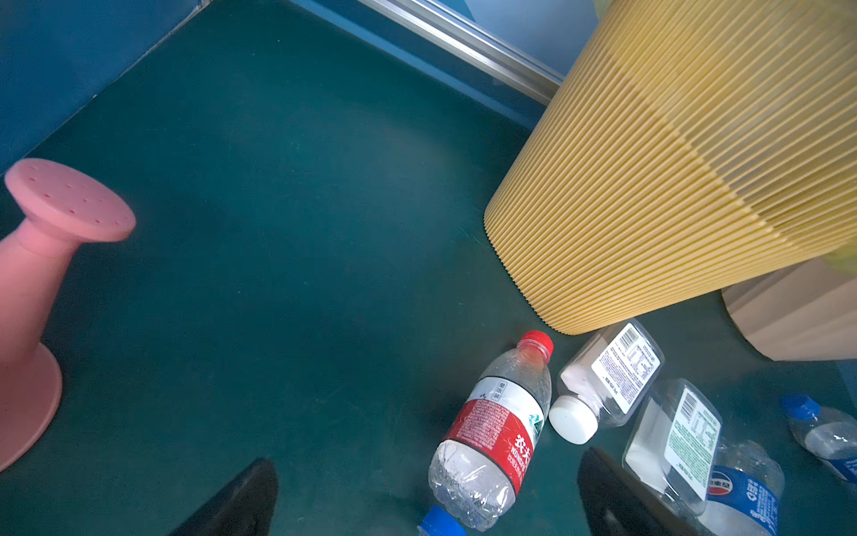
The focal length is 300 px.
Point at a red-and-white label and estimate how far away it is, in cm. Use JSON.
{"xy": [498, 423], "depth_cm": 21.7}
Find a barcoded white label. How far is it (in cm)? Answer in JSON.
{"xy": [626, 363], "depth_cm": 31.9}
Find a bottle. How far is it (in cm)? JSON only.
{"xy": [483, 454], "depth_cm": 20.1}
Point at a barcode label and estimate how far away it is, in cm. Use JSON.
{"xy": [629, 337], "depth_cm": 33.2}
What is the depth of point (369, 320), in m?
0.282
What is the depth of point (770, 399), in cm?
44.7
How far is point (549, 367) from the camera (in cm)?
33.3
